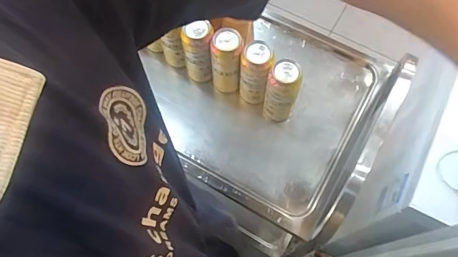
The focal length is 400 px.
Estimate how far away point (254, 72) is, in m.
0.829
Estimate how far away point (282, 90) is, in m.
0.812
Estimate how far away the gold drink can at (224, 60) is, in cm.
86.7
